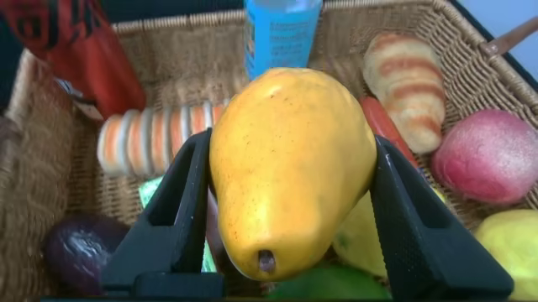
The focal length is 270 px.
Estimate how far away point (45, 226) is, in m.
0.189
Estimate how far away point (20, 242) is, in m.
0.166
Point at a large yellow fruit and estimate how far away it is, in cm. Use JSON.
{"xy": [289, 168], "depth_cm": 8.5}
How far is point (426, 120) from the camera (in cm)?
22.1
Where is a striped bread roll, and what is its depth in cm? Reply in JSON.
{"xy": [407, 80], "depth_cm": 23.5}
